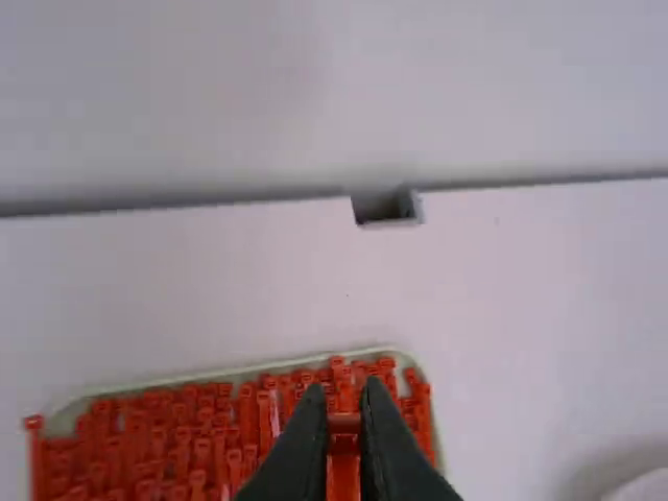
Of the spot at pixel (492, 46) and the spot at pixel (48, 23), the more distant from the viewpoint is the spot at pixel (492, 46).
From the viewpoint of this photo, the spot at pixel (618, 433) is 0.362 meters away.
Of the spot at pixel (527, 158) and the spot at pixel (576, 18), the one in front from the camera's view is the spot at pixel (576, 18).
